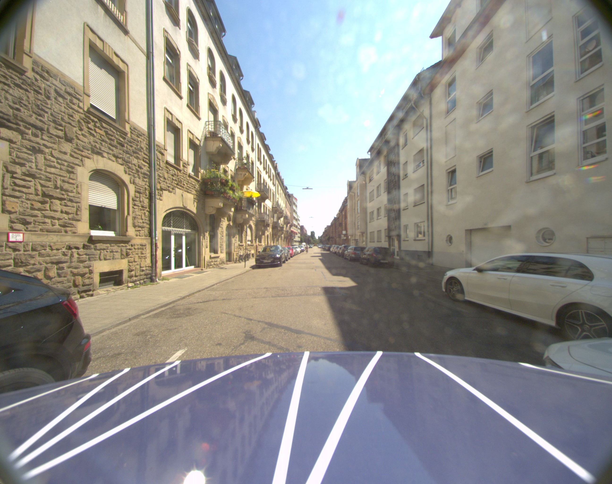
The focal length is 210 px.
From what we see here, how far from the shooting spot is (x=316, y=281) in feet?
31.4

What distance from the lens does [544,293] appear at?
368 centimetres

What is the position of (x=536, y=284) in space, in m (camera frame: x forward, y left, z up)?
(3.88, -4.13, -0.72)

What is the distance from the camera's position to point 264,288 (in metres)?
8.41

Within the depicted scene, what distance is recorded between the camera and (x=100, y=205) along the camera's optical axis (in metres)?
6.76

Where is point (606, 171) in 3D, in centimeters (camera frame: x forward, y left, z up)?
(621, -864, 210)

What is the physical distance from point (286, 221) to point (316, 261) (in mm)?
33530

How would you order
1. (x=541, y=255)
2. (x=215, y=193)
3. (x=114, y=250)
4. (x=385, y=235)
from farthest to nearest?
(x=385, y=235), (x=215, y=193), (x=541, y=255), (x=114, y=250)

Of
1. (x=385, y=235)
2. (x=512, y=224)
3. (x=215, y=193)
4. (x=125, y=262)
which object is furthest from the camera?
(x=385, y=235)

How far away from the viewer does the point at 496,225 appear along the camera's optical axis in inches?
390

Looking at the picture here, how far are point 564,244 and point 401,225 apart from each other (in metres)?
13.1

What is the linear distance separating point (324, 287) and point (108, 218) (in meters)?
7.97

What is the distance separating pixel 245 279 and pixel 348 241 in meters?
47.0

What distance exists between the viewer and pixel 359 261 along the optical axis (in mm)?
17866

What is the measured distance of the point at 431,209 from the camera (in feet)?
48.9

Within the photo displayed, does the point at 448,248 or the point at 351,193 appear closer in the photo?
the point at 448,248

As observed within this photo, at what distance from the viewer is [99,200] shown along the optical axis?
6.75m

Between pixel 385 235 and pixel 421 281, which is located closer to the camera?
pixel 421 281

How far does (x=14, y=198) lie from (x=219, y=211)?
10499 millimetres

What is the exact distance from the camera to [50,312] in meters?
1.96

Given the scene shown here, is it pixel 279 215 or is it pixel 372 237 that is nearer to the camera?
pixel 372 237

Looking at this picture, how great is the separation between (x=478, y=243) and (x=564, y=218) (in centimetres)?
429

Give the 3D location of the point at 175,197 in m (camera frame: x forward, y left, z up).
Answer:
(10.24, 6.28, 2.24)
